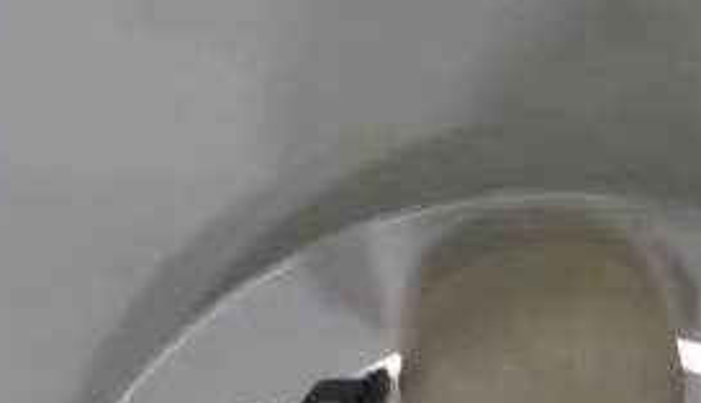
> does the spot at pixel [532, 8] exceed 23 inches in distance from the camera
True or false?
False
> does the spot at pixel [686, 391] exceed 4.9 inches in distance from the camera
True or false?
True
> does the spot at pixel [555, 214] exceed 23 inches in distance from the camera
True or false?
False
